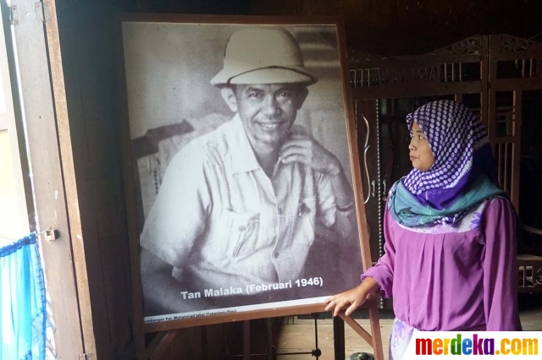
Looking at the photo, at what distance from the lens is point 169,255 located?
3.84 ft

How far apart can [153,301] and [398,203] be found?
30.0 inches

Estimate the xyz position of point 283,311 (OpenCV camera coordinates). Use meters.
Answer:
(0.04, 0.39, 1.23)

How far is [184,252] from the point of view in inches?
46.6

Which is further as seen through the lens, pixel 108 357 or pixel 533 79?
pixel 533 79

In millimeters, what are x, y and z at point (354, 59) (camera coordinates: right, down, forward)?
(438, -634, 2178)

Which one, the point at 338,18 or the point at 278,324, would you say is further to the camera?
the point at 278,324

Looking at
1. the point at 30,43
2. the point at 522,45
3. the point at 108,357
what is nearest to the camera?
the point at 30,43

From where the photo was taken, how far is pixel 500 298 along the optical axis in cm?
105

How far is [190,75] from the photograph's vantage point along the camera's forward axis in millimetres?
1169

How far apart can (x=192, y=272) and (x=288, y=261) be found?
0.28 meters

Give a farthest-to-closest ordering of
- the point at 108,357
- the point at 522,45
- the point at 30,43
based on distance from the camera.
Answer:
the point at 522,45 → the point at 108,357 → the point at 30,43

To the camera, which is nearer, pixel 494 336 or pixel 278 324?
pixel 494 336

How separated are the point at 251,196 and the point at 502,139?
165 centimetres

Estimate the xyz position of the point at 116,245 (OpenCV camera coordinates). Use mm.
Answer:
(-474, 201, 1271)

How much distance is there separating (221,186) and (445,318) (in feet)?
2.33

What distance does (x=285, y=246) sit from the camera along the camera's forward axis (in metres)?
1.24

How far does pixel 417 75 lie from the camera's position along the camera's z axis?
2178 millimetres

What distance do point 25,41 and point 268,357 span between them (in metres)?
1.37

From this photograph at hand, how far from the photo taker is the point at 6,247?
0.96 meters

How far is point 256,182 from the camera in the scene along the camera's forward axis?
1226 millimetres

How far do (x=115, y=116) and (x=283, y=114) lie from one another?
0.53 meters

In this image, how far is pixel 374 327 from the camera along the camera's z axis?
1.28m
